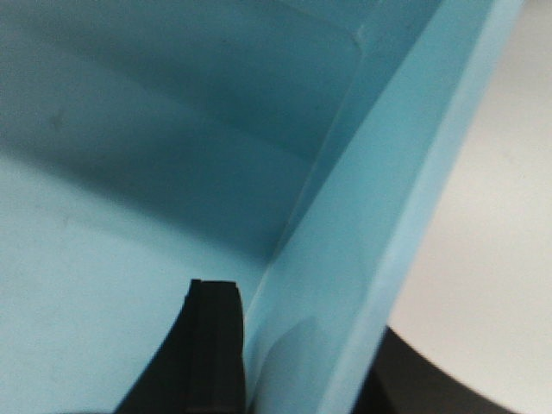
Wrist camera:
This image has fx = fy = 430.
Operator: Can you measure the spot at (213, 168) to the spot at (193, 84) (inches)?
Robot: The distance is about 1.5 in.
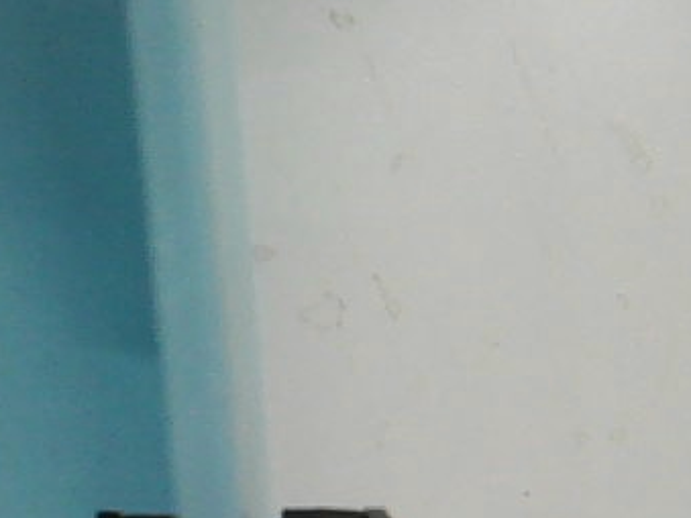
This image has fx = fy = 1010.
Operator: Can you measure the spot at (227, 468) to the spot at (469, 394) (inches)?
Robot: The distance is about 2.1 in.
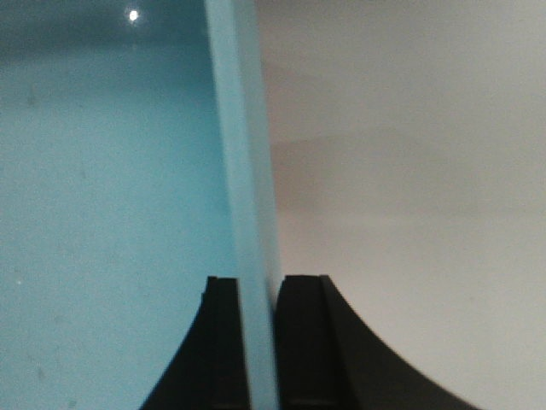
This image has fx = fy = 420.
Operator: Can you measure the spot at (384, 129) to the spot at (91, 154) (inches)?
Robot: The distance is about 6.0 in.
